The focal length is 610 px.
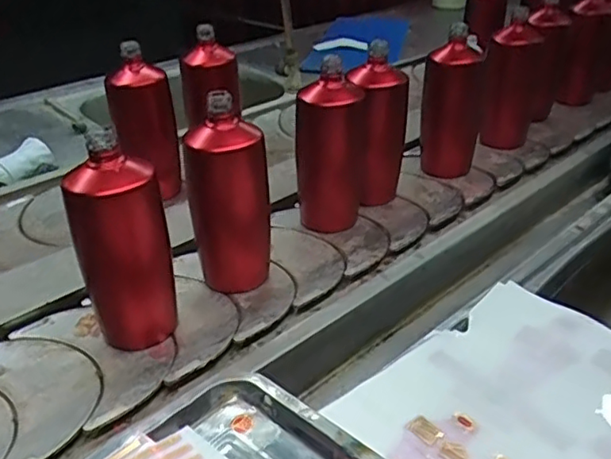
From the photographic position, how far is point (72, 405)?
0.522 metres

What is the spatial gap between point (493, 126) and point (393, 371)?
22.98 inches

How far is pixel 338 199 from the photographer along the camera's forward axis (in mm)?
764

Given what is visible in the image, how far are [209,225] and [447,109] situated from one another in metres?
0.442

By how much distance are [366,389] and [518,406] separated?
0.130 m

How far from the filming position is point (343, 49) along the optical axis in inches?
69.09

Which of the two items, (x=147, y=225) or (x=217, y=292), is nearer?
(x=147, y=225)

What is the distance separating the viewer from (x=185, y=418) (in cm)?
47.1

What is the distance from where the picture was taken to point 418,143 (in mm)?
965

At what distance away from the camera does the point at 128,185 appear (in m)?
0.524

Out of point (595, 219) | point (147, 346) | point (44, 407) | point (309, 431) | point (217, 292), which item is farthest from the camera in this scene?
point (595, 219)

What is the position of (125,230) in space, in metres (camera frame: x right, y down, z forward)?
(-0.160, 0.001, 0.540)

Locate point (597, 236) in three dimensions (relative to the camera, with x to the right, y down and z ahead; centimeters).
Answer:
(37.9, 0.9, 78.7)

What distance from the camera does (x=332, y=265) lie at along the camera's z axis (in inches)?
27.81

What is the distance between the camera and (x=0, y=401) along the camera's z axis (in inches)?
20.93

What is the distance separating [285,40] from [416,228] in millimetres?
746

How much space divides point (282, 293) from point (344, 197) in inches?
6.81

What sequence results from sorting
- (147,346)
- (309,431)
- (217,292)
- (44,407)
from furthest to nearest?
1. (217,292)
2. (147,346)
3. (44,407)
4. (309,431)

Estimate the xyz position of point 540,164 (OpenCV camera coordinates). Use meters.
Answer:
(0.365, -0.100, 0.942)

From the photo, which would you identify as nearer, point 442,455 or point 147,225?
point 442,455

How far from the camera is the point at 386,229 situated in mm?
776

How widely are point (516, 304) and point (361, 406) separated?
0.701 feet

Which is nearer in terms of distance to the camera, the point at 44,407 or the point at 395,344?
the point at 44,407
